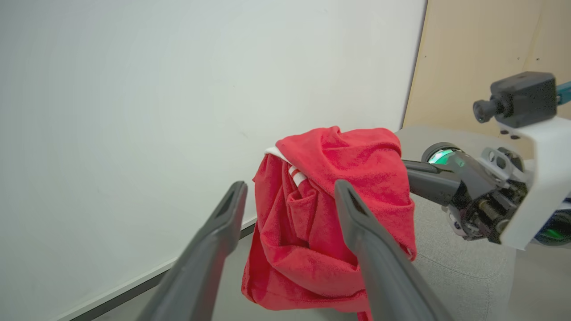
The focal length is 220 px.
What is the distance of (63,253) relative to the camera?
0.438 meters

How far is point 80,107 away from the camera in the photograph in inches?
15.13

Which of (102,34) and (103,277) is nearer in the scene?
(102,34)

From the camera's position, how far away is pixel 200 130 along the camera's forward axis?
556 mm

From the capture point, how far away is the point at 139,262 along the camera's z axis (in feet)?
1.815

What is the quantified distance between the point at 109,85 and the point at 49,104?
102 millimetres

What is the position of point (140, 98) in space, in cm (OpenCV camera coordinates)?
(-30.7, -14.9, 44.6)

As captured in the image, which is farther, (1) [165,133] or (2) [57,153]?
(1) [165,133]

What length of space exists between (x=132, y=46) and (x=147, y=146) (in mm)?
204

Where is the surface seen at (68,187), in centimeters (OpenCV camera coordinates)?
(-43.4, 3.7, 41.0)

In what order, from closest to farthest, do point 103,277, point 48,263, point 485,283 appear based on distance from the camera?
point 485,283 < point 48,263 < point 103,277

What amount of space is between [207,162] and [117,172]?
0.658 feet

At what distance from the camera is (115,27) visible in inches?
14.78

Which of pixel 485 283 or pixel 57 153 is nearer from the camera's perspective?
pixel 485 283

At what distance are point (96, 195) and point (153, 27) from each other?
0.365 metres

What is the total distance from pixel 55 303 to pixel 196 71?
633mm

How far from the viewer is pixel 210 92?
53.8 centimetres

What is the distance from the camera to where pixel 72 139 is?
391mm

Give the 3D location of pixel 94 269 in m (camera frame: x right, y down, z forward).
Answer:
(-0.455, 0.236, 0.489)

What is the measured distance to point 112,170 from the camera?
0.458m

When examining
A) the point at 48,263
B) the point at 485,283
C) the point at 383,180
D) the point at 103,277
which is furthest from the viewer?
the point at 103,277

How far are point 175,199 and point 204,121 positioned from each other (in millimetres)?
216

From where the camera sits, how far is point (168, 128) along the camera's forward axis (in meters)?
0.506
